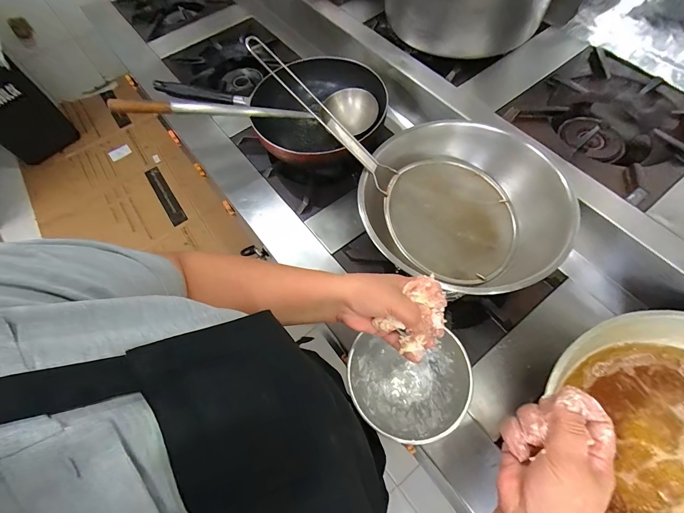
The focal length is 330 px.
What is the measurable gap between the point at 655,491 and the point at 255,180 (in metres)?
0.784

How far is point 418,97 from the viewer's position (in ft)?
2.550

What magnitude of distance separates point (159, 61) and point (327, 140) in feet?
2.098

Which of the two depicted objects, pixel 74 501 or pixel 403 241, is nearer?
pixel 74 501

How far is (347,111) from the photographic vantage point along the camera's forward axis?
71.0 centimetres

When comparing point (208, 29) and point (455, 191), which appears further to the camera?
point (208, 29)

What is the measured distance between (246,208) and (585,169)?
0.649 metres

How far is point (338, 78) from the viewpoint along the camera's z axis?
73.1 cm

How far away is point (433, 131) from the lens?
1.871 feet

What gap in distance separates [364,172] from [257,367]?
385 mm

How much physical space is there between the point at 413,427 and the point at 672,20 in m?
0.868

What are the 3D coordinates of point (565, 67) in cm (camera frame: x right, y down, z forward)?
(45.3, -38.3, 66.5)

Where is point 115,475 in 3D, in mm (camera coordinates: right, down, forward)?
(-99, 95, 143)

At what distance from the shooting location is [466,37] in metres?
0.684

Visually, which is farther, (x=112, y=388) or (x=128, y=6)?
(x=128, y=6)

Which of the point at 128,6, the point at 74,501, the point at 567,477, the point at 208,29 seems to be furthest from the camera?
the point at 128,6

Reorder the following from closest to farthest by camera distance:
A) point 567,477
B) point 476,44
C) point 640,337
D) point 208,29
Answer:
1. point 567,477
2. point 640,337
3. point 476,44
4. point 208,29

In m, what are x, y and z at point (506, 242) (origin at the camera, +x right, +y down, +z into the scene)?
(0.292, -0.025, 0.583)

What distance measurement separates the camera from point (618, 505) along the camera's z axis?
386 mm

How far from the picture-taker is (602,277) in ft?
2.219

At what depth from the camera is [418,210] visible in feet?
1.934

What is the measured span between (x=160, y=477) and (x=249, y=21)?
3.757 ft

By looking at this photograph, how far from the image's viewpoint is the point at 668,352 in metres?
0.456
